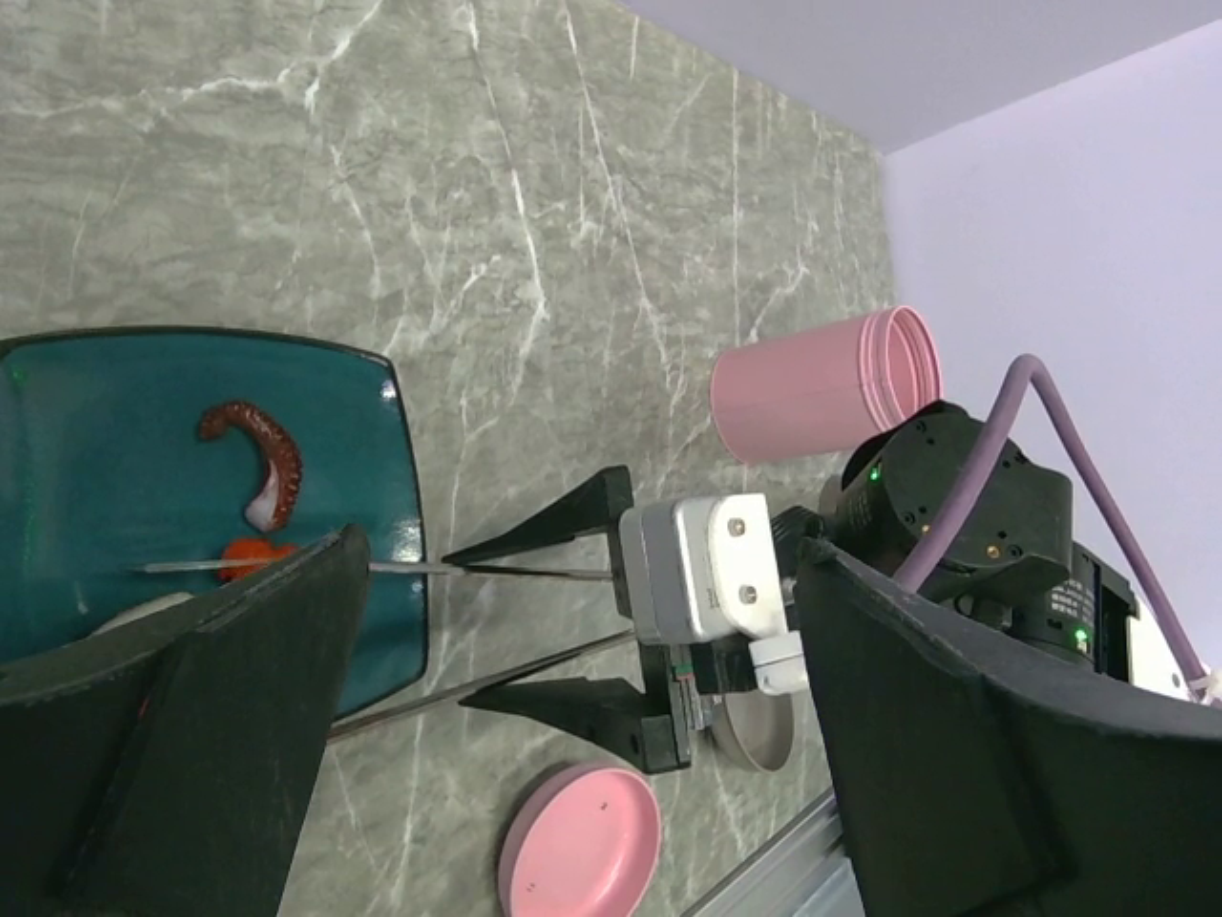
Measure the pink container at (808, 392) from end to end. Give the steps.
Physical size ≈ 18.7 cm
Edge pixels: (715, 418), (939, 360)
Size in the image = √((939 - 715)² + (418 - 360)²) = 231 px
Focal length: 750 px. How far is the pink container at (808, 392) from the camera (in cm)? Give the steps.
Depth = focal length · physical size / size in the image = 750 · 18.7 / 231 = 60.7 cm
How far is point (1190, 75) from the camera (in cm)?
79.3
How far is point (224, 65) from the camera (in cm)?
36.7
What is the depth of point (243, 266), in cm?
36.4
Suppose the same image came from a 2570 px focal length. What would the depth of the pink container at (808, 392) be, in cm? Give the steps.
Depth = focal length · physical size / size in the image = 2570 · 18.7 / 231 = 208.0 cm
